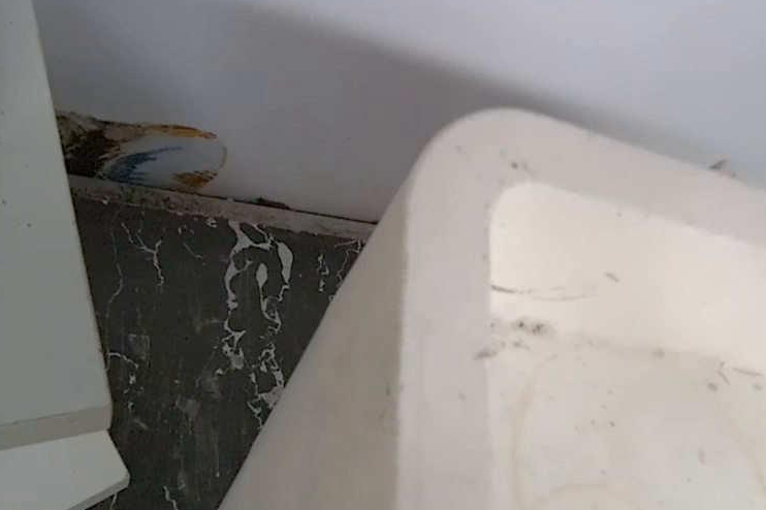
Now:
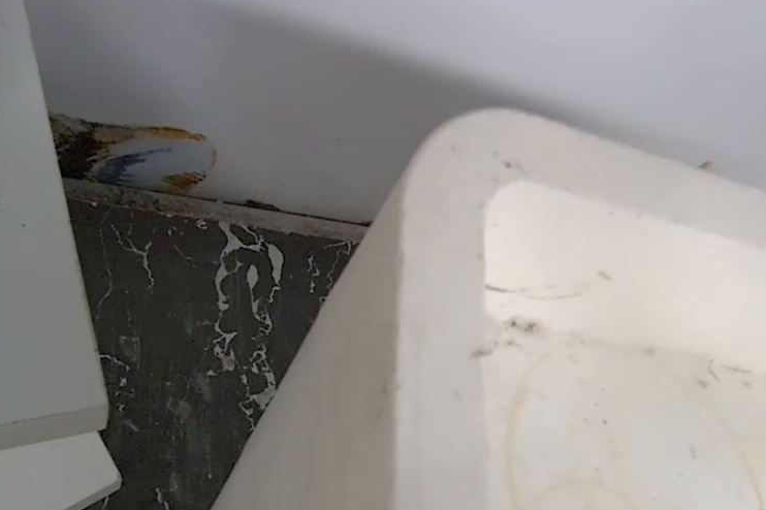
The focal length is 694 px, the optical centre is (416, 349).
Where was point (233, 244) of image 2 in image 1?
[243, 242]
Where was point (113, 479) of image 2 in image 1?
[121, 477]
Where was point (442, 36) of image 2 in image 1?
[453, 34]
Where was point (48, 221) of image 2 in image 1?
[53, 220]
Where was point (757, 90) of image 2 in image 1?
out of view
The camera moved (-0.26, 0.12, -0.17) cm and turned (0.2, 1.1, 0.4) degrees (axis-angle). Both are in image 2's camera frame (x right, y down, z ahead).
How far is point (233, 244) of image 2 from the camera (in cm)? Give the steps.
Same point in image 1: (243, 242)
Lens distortion: small
With the camera's turn undone = (243, 242) rotated by (-0.2, -1.1, -0.4) degrees = (228, 245)
Parallax in x = 228 - 233 = -5 px, too small to triangulate
Depth ~ 40.5 cm
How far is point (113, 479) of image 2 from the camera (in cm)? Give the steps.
Same point in image 1: (121, 477)
Lens distortion: small, but non-square pixels can throw off triangulation
Depth ~ 31.2 cm
